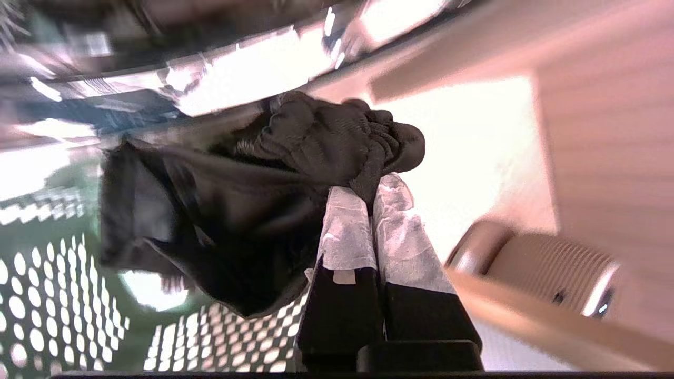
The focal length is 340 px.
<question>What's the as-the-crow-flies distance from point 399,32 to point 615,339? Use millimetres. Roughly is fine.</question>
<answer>329 mm</answer>
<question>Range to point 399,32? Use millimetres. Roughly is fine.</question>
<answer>242 mm</answer>
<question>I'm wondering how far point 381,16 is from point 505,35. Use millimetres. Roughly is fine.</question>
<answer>230 mm</answer>
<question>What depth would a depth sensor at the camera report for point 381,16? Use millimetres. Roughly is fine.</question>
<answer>218 mm</answer>
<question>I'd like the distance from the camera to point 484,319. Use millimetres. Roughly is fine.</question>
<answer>448 mm</answer>
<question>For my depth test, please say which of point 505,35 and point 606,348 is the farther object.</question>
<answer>point 505,35</answer>
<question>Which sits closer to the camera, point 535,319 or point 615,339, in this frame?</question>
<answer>point 615,339</answer>
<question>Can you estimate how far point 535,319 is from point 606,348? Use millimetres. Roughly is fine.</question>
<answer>70 mm</answer>
